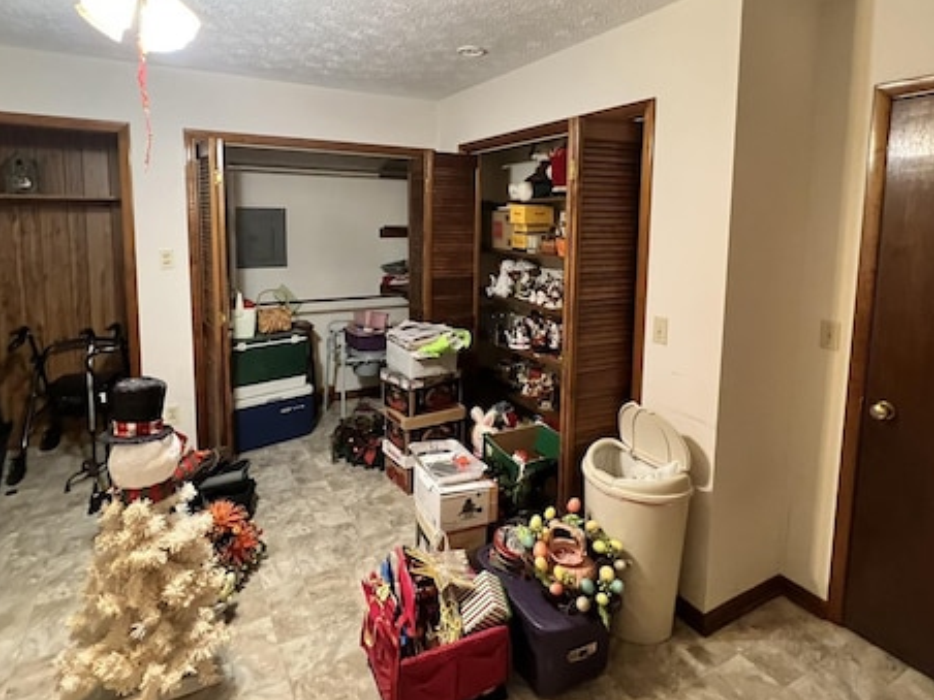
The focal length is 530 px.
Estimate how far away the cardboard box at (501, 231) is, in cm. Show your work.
Edge pixels: (501, 208), (501, 249)
True size ≈ 26.0 cm
Apparent size = 249 - 208 = 41 px
Distance from the camera = focal length * true size / apparent size = 530 * 26.0 / 41 = 336.1 cm
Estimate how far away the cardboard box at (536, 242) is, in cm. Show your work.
Edge pixels: (510, 241), (556, 243)
True size ≈ 26.4 cm
Apparent size = sqrt((556 - 510)^2 + (243 - 241)^2) = 46 px
Distance from the camera = focal length * true size / apparent size = 530 * 26.4 / 46 = 304.2 cm
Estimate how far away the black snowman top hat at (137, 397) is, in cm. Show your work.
Edge pixels: (108, 398), (165, 398)
True size ≈ 19.1 cm
Apparent size = 165 - 108 = 57 px
Distance from the camera = focal length * true size / apparent size = 530 * 19.1 / 57 = 177.6 cm
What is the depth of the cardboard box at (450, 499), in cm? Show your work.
Edge pixels: (412, 498), (497, 498)
True size ≈ 37.1 cm
Apparent size = 497 - 412 = 85 px
Distance from the camera = focal length * true size / apparent size = 530 * 37.1 / 85 = 231.3 cm
